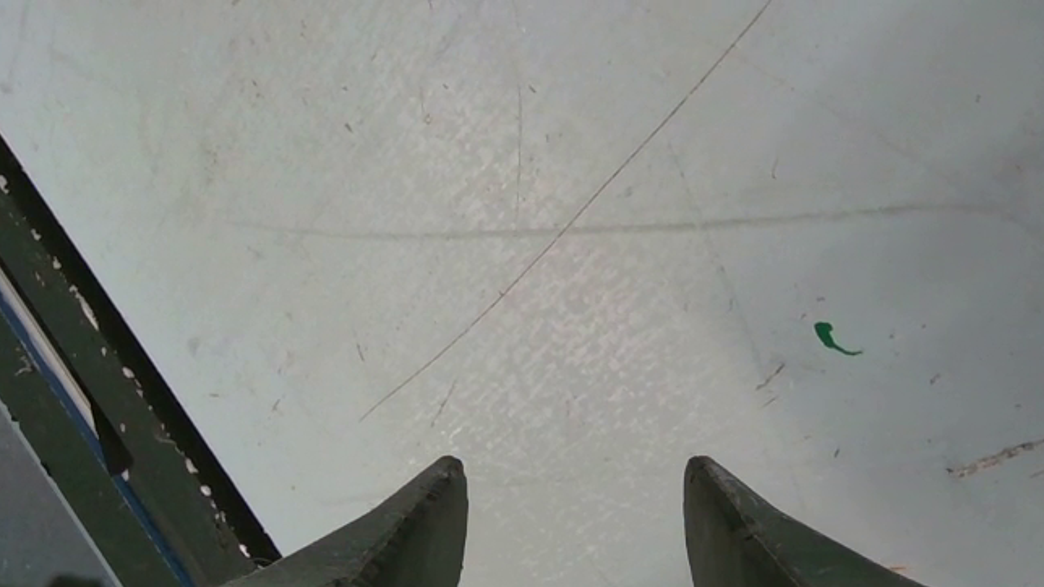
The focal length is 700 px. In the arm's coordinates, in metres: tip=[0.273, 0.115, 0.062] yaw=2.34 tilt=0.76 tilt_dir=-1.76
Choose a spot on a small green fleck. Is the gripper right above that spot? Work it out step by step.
Small green fleck: pixel (819, 328)
Going straight down, the gripper lands at: (671, 398)
Gap right in the picture ≈ 0.039 m
Gap up in the picture ≈ 0.023 m
Picture right, in the arm's axes = (cos(yaw), sin(yaw)) = (cos(2.34), sin(2.34)) = (-0.696, 0.718)
Picture up, in the arm's axes = (-sin(yaw), cos(yaw)) = (-0.718, -0.696)
Move = gap right × picture right + gap up × picture up = 0.039 × (-0.696, 0.718) + 0.023 × (-0.718, -0.696) = (-0.044, 0.012) m
Goal = tip + move = (0.273, 0.115) + (-0.044, 0.012) = (0.229, 0.127) m
Length of the move = √((-0.044)² + 0.012²) = 0.046 m
Lined up (within 0.02 m)? 0.046 ≥ 0.02, so no
